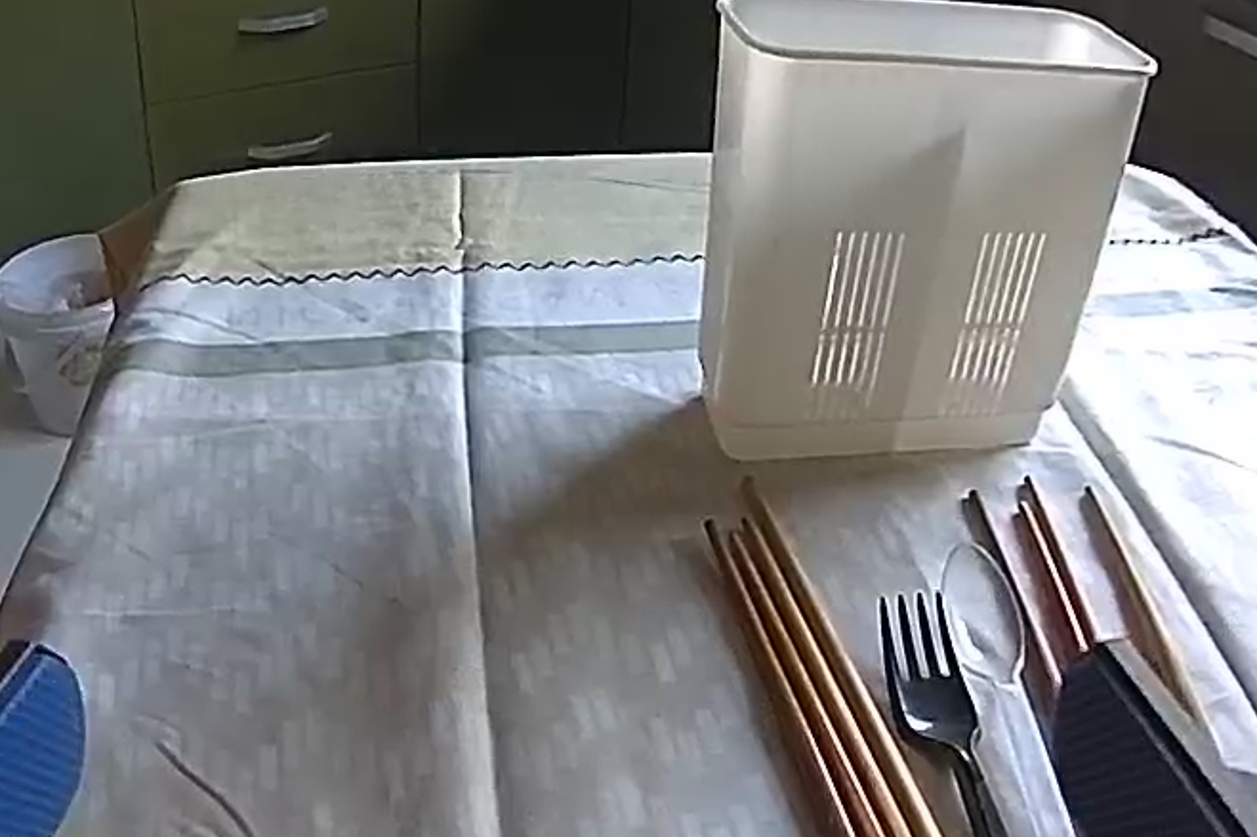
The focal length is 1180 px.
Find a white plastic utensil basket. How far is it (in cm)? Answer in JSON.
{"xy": [918, 170], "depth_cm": 35.8}
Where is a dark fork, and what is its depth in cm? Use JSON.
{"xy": [918, 643], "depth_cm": 34.2}
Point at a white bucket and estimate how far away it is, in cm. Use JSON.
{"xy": [50, 298], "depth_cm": 158.2}
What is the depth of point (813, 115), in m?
0.34
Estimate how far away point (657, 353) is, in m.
0.48
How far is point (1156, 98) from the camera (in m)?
1.10
